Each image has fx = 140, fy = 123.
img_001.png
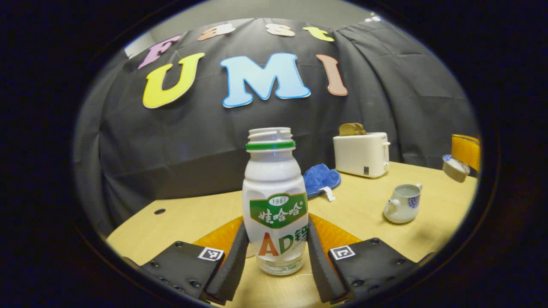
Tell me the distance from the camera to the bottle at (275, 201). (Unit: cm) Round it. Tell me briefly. 9 centimeters or so.
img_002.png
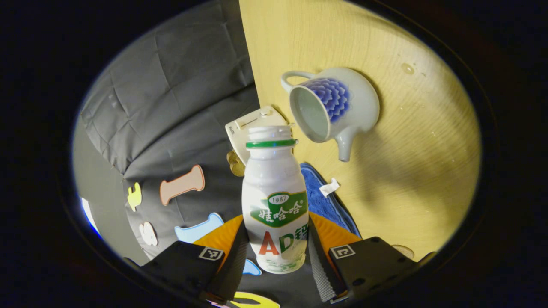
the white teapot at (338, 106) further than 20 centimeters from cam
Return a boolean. false
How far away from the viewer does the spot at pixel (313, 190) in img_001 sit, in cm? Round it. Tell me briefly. About 40 centimeters.
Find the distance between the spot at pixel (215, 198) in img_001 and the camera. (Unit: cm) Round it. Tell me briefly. Looks like 51 centimeters.
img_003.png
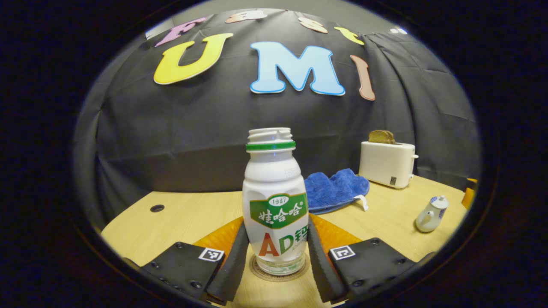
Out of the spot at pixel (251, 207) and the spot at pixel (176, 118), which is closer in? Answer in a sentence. The spot at pixel (251, 207) is closest.
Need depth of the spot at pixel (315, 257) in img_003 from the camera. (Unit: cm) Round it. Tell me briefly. Somewhere near 7 centimeters.
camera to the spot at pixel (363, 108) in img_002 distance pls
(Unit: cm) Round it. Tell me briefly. 8 centimeters or so.
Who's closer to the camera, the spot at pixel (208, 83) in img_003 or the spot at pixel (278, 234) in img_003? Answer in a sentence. I'd say the spot at pixel (278, 234) in img_003.
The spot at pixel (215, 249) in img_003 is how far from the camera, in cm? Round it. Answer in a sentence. It's about 7 centimeters away.
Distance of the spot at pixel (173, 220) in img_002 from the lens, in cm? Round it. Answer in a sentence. The camera is 44 centimeters from the spot at pixel (173, 220) in img_002.
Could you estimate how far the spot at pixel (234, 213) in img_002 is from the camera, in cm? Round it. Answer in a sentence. It's roughly 46 centimeters from the lens.
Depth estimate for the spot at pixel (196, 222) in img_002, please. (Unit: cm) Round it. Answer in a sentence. The spot at pixel (196, 222) in img_002 sits about 43 centimeters away.
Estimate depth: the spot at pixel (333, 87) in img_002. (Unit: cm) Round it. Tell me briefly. Somewhere near 8 centimeters.
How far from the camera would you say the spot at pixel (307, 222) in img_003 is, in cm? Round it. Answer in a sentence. I'd estimate 11 centimeters.
